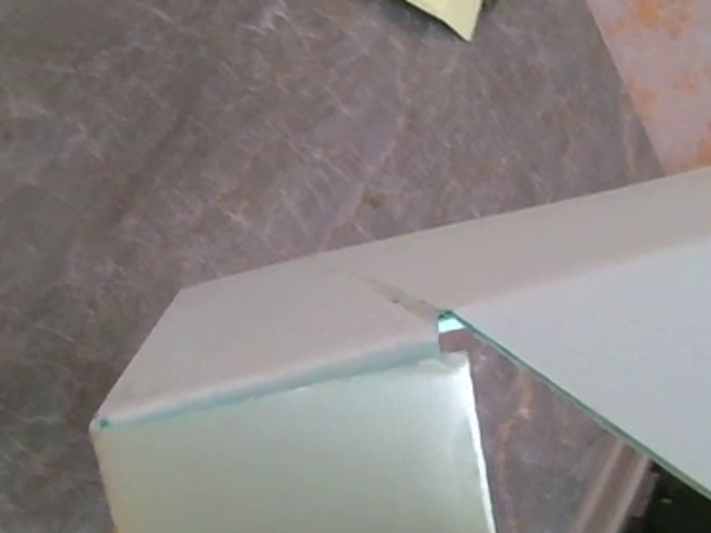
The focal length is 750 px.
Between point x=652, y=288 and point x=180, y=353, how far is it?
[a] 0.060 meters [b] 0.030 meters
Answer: [a] 0.060 meters
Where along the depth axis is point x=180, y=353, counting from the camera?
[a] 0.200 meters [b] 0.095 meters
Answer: [b] 0.095 meters
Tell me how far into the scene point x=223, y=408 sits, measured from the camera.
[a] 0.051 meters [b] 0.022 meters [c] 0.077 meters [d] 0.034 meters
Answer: [c] 0.077 meters
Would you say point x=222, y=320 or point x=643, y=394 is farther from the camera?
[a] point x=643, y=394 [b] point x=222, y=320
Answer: [b] point x=222, y=320
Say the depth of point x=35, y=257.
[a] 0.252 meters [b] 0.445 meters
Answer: [a] 0.252 meters
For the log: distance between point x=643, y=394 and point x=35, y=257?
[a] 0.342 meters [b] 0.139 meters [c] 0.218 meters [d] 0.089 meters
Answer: [c] 0.218 meters
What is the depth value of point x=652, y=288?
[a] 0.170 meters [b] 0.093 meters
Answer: [b] 0.093 meters
